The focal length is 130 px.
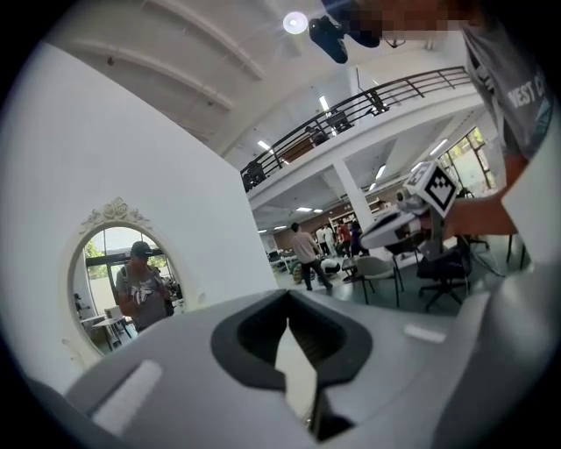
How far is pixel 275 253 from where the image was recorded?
525.1cm

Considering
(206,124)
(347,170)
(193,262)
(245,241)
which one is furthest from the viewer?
(206,124)

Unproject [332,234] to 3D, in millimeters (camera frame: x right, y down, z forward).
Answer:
(2068, 391, 5286)

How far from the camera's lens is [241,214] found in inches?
40.10

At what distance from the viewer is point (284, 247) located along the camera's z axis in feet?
17.472

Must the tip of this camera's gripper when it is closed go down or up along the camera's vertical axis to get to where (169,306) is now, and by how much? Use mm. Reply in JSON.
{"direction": "down", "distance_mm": 272}

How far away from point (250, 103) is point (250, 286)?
16.071 feet

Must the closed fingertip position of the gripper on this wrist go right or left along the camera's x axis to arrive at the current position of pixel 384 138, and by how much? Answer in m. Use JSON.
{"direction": "right", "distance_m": 1.963}

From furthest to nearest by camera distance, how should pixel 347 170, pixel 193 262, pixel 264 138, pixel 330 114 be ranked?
1. pixel 264 138
2. pixel 330 114
3. pixel 347 170
4. pixel 193 262

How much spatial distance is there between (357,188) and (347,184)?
0.657 ft

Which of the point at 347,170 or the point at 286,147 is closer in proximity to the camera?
the point at 347,170

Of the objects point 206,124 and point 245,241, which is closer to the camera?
point 245,241

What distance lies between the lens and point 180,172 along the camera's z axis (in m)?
0.622

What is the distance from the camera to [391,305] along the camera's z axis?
4.172 ft

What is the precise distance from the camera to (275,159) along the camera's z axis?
3.178 meters

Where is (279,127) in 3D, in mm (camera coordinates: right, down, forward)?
(-133, -3547, 4159)

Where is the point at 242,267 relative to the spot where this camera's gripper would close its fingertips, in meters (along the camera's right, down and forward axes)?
(-0.268, 0.217, 0.700)

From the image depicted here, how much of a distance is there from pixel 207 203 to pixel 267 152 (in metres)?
3.174

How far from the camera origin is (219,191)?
2.885 feet

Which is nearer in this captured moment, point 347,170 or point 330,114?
point 347,170

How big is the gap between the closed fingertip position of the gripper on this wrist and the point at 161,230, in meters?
0.629

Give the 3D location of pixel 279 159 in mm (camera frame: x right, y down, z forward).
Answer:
(-94, -1696, 3179)

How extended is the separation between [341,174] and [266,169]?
2.021 meters

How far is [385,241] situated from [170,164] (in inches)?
37.90

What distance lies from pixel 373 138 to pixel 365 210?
4.855 feet

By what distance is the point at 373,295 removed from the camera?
1748 mm

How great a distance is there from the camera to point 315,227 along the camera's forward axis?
18.595 ft
